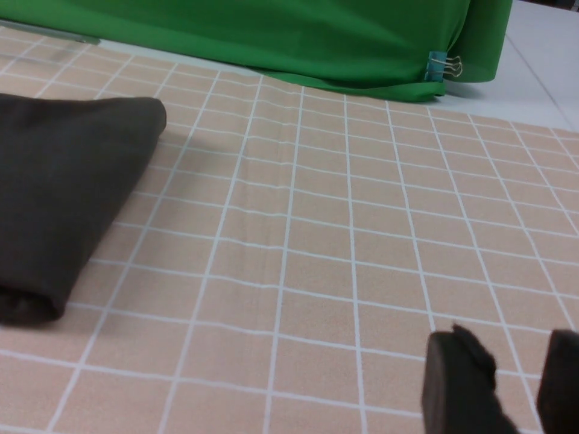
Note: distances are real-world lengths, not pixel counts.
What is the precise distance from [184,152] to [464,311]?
0.268m

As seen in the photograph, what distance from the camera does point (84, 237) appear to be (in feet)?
1.089

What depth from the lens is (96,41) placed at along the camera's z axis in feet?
2.205

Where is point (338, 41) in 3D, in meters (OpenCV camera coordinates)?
(0.063, -0.223, 0.700)

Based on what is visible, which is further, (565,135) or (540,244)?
(565,135)

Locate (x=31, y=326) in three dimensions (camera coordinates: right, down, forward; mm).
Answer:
(-140, 60, 301)

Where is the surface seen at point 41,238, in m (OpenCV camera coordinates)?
(-0.142, 0.012, 0.318)

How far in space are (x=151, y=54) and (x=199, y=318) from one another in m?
0.442

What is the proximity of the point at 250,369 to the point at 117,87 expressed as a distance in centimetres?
38.3

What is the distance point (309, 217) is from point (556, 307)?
0.189 m

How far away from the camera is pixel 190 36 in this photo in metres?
0.682

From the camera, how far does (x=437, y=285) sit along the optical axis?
0.379m

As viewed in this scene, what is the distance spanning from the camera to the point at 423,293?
36.9cm

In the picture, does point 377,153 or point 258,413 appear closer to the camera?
point 258,413

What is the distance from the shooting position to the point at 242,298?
1.125 ft

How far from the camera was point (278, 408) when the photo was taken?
27.9cm

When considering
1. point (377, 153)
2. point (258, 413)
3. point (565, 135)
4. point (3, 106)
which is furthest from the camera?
point (565, 135)

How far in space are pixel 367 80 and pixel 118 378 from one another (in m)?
0.555

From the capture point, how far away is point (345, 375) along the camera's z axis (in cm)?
30.3

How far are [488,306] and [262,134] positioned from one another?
0.271 m

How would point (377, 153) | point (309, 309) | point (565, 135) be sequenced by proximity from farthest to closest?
point (565, 135) → point (377, 153) → point (309, 309)

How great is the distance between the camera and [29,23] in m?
0.671
